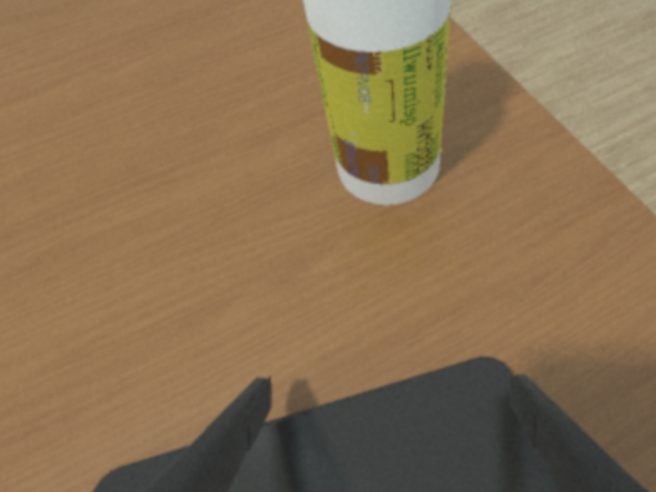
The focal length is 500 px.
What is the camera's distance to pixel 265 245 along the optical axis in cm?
22.0

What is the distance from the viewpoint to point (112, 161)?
25.7cm

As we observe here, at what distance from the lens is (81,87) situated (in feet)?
0.949

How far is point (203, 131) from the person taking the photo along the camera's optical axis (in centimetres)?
26.0

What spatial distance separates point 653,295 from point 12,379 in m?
0.246

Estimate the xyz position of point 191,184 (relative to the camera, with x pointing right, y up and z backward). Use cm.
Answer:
(-6.3, 2.9, -24.3)

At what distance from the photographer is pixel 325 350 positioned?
19.3cm

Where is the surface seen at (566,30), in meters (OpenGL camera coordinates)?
(0.731, 0.660, -1.430)

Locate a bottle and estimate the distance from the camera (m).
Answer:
(377, 0), 0.136 m

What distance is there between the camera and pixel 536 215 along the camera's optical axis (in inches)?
8.17

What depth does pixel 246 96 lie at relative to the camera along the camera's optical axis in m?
0.269

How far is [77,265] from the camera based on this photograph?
9.01 inches
